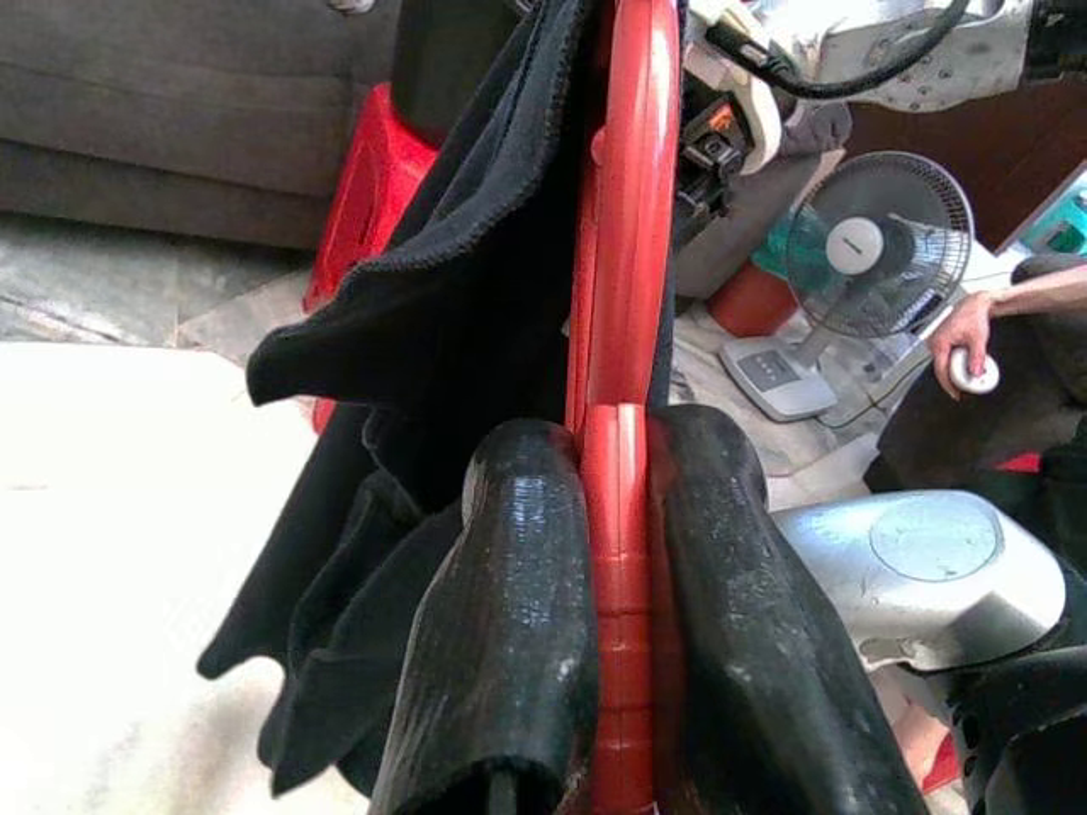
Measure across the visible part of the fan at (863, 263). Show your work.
Real size ≈ 59.1 cm
Edge pixels: (740, 387), (950, 177)
Apparent size = sqrt((950 - 740)^2 + (387 - 177)^2) = 297 px
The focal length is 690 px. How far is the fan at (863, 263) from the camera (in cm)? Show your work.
Distance from the camera = focal length * real size / apparent size = 690 * 59.1 / 297 = 137.3 cm
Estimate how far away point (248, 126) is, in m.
0.956
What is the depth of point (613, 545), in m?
0.076
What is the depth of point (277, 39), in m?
0.939
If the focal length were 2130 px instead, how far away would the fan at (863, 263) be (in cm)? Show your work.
Distance from the camera = focal length * real size / apparent size = 2130 * 59.1 / 297 = 423.8 cm
